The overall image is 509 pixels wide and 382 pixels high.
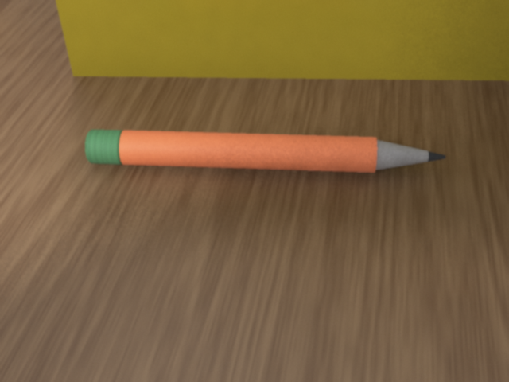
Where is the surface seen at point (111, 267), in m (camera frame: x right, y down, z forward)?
(-0.050, 0.027, 0.232)

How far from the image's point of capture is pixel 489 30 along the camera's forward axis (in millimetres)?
302

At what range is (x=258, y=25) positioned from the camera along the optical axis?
307mm

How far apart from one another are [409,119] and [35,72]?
0.19 meters

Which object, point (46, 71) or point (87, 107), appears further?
point (46, 71)

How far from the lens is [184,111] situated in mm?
304

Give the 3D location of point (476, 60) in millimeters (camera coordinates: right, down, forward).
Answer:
(106, -62, 312)

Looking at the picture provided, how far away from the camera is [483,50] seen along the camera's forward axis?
30.9 centimetres

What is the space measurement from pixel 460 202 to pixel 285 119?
0.286ft

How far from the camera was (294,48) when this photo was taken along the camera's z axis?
31.4 centimetres

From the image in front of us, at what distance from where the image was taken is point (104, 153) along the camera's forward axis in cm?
26.7

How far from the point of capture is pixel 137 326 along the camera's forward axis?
0.21 meters

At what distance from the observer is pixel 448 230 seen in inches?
9.52

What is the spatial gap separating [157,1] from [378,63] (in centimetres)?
10.8

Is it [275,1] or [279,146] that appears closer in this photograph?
[279,146]

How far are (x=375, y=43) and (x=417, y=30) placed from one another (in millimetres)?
19

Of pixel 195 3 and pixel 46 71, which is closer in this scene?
pixel 195 3
